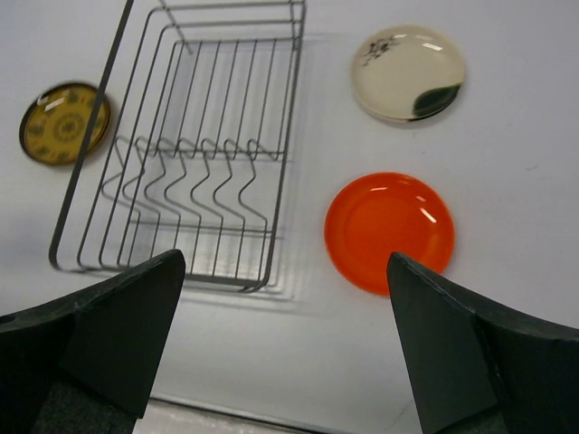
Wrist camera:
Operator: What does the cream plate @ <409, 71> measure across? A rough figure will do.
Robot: 15 cm
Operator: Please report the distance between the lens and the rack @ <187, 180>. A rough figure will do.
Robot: 51 cm
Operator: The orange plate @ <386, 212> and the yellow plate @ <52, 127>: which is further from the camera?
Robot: The yellow plate
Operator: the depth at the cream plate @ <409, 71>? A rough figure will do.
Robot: 49 cm
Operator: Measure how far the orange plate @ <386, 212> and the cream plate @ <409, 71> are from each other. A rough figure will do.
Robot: 21 cm
